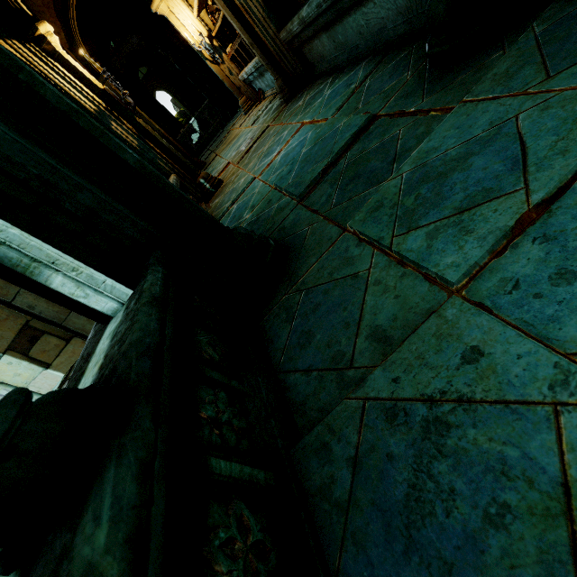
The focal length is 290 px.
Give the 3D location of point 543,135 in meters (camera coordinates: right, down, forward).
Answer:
(1.07, -0.64, 1.21)

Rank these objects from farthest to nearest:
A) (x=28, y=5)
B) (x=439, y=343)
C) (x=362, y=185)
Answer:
(x=28, y=5), (x=362, y=185), (x=439, y=343)

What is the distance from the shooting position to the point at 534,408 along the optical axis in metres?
0.77

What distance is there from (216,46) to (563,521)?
10.3 m

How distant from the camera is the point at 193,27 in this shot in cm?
729

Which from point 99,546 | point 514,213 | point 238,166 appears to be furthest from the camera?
point 238,166

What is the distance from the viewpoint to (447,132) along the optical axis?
1664 mm

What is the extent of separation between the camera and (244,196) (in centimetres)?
409

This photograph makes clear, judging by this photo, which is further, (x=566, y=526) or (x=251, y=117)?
(x=251, y=117)

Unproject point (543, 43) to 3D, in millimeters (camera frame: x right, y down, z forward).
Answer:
(1334, -1282, 1511)

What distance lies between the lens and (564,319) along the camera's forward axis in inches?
34.0

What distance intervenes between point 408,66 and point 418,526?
130 inches

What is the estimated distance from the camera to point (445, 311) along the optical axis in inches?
42.8

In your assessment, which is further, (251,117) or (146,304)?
(251,117)

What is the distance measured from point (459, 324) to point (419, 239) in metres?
0.50

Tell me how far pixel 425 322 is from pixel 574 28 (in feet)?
5.52

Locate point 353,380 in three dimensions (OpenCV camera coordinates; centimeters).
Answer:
(28, 40, 125)

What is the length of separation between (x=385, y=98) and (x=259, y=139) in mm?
3542

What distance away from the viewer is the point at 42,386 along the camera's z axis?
6309mm

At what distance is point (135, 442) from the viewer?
69 centimetres

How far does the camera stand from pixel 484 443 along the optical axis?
80 centimetres

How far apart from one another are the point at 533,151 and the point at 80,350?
767 cm
